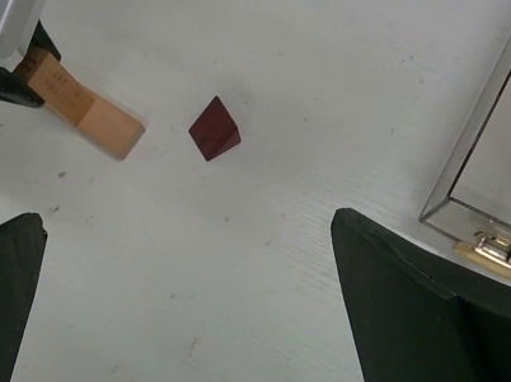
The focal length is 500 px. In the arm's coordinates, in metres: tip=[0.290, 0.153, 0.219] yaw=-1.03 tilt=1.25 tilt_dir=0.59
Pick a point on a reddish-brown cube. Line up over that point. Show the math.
Reddish-brown cube: pixel (215, 131)
Going straight down, the gripper lands at: (243, 293)
Gap right in the picture ≈ -0.014 m
Gap up in the picture ≈ 0.109 m
Picture right, in the arm's axes = (cos(yaw), sin(yaw)) = (cos(-1.03), sin(-1.03)) = (0.515, -0.857)
Picture up, in the arm's axes = (-sin(yaw), cos(yaw)) = (0.857, 0.515)
Move = gap right × picture right + gap up × picture up = -0.014 × (0.515, -0.857) + 0.109 × (0.857, 0.515) = (0.086, 0.068) m
New position = tip + move = (0.290, 0.153) + (0.086, 0.068) = (0.376, 0.221) m
Distance to move = √(0.086² + 0.068²) = 0.110 m
Already lined up (within 0.02 m)? 0.110 ≥ 0.02, so no
